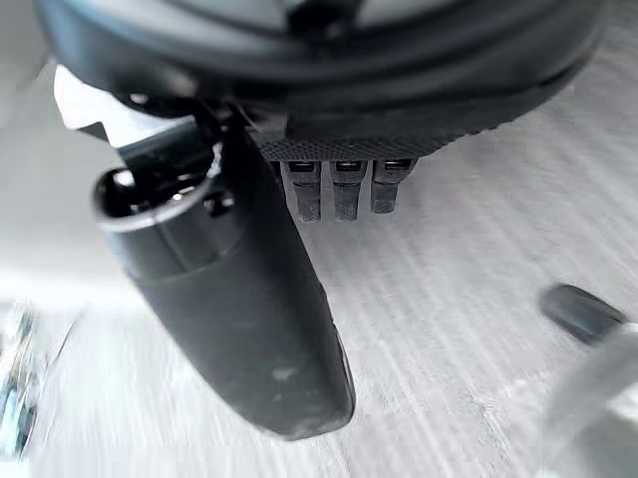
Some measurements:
Question: Tell me how far into the scene pixel (463, 344) sits, measured from the camera.
Answer: 55.1 centimeters.

Question: Tell me how far into the scene pixel (321, 445) sits, measured from the camera.
Answer: 65.5 centimeters.

Question: Tell me how far into the scene pixel (540, 325) sits, measured from the camera.
Answer: 49.9 centimeters.

